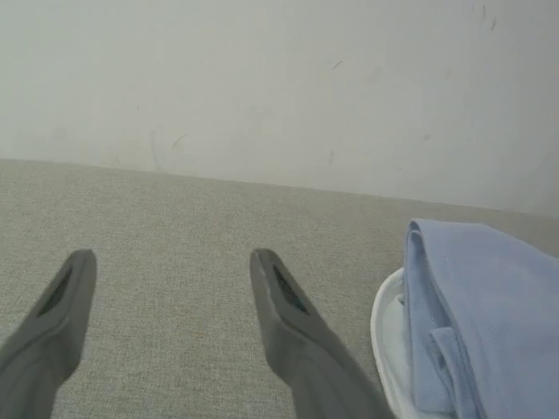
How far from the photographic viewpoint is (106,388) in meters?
0.194

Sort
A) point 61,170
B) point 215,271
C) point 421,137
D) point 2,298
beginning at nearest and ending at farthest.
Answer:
point 2,298 < point 215,271 < point 61,170 < point 421,137

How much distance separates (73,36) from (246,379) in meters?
0.501

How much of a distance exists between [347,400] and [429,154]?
24.85 inches

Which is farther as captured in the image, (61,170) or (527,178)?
(527,178)

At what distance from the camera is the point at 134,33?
19.87 inches

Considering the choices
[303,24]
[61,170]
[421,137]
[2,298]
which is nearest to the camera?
[2,298]

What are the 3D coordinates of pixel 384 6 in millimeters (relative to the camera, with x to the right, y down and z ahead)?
(130, -256, 534)

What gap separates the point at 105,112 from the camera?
0.555m

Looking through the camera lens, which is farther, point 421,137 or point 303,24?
point 421,137

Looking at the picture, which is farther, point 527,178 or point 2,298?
point 527,178

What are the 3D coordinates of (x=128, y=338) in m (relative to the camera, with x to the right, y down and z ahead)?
(-0.087, 0.076, 0.222)

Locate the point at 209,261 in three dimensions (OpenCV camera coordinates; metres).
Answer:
(-0.053, 0.040, 0.300)

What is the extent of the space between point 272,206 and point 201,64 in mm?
254

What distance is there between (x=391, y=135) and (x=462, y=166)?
0.125 m

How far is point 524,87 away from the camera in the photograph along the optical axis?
616mm

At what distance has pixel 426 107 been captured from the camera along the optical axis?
0.613m

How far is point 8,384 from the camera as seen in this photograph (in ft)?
0.187

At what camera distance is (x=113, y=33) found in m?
0.501

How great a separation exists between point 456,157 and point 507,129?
7.4 cm

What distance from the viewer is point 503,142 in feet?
2.155

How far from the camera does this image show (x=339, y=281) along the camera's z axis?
1.014 feet

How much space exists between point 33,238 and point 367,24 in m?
0.477
